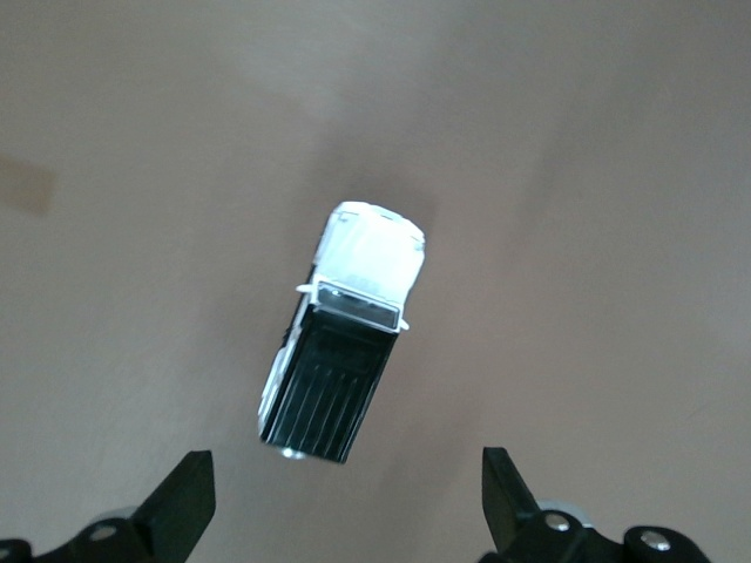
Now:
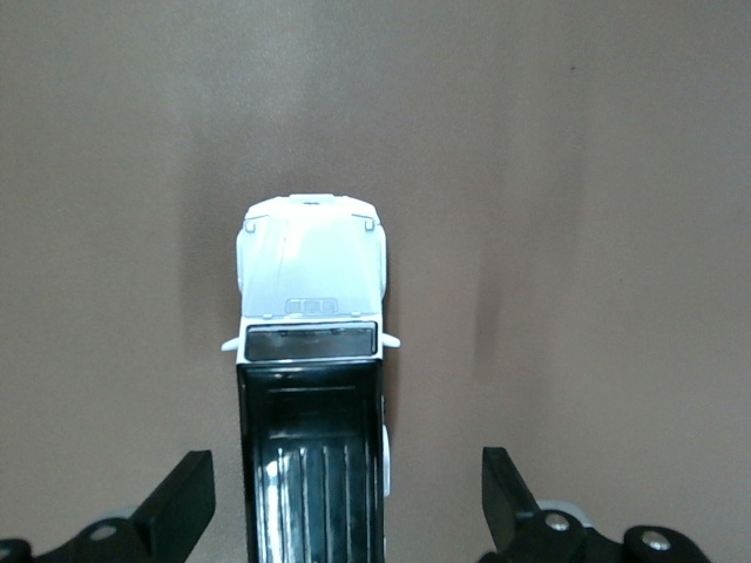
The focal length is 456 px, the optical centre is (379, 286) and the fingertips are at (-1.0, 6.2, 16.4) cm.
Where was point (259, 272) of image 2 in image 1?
[339, 249]
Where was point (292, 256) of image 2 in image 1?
[363, 246]
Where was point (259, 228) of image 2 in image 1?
[349, 220]
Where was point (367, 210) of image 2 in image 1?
[420, 236]
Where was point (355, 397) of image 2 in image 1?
[373, 350]
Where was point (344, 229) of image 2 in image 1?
[401, 242]
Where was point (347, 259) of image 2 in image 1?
[396, 260]
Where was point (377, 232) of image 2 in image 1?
[420, 253]
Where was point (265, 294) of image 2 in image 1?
[338, 265]
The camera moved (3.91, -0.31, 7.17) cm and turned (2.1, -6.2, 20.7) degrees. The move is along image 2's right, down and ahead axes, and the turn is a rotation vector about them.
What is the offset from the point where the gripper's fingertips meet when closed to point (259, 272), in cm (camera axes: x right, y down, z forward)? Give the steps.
In image 1: (339, 249)
Lens distortion: small
Corrected for the turn = (339, 249) rotated by (-2.1, 6.2, -20.7) degrees = (380, 273)
Shift in x = 380 - 259 = 121 px
Pixels from centre = 380 - 379 = 1 px
Depth = (focal length * move right - pixels from centre * move ahead) / shift = (456 * 3.91 - 1 * 7.17) / 121 = (1782.96 - 7.17) / 121 = 1775.79 / 121 = 14.7 cm
Right of the camera = (x - centre x) * depth / focal length = (259 - 379) * 14.7 / 456 = -3.9 cm
Down from the camera = (y - centre y) * depth / focal length = (272 - 286) * 14.7 / 456 = -0.5 cm
From the fingertips = (right, down, depth) - fingertips = (-3.9, -0.5, 14.7) - (-1.0, 6.2, 16.4) = (-2.9, -6.7, -1.7) cm
Between the fingers? no
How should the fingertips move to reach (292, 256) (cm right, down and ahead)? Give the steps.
In image 1: (363, 246)
Lens distortion: small
Corrected for the turn = (363, 246) rotated by (-2.1, 6.2, -20.7) degrees = (401, 262)
Shift in x = 401 - 292 = 109 px
Pixels from centre = 401 - 379 = 22 px
Depth = (focal length * move right - pixels from centre * move ahead) / shift = (456 * 3.91 - 22 * 7.17) / 109 = (1782.96 - 157.74) / 109 = 1625.22 / 109 = 14.9 cm
Right of the camera = (x - centre x) * depth / focal length = (292 - 379) * 14.9 / 456 = -2.8 cm
Down from the camera = (y - centre y) * depth / focal length = (256 - 286) * 14.9 / 456 = -1.0 cm
From the fingertips = (right, down, depth) - fingertips = (-2.8, -1.0, 14.9) - (-1.0, 6.2, 16.4) = (-1.8, -7.2, -1.5) cm
Between the fingers? no
